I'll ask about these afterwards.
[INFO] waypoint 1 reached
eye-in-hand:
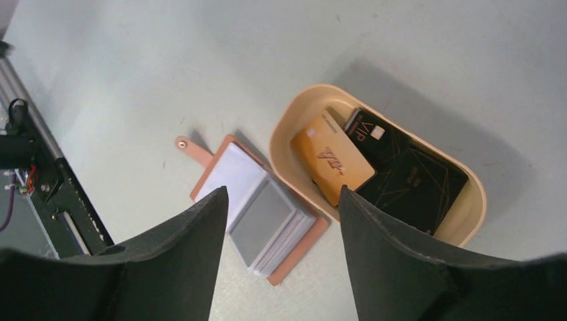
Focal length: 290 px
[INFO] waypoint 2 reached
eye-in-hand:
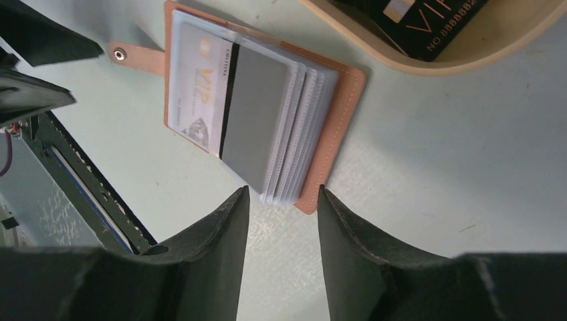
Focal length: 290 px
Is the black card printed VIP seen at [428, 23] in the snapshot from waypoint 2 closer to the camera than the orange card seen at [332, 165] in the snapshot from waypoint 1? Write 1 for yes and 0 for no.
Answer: 1
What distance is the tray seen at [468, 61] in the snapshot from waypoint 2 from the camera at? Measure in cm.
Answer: 9.6
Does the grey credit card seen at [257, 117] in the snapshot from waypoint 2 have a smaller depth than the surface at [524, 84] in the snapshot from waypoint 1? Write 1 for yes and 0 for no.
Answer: 1
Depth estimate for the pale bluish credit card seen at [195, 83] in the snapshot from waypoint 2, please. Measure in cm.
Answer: 21.6
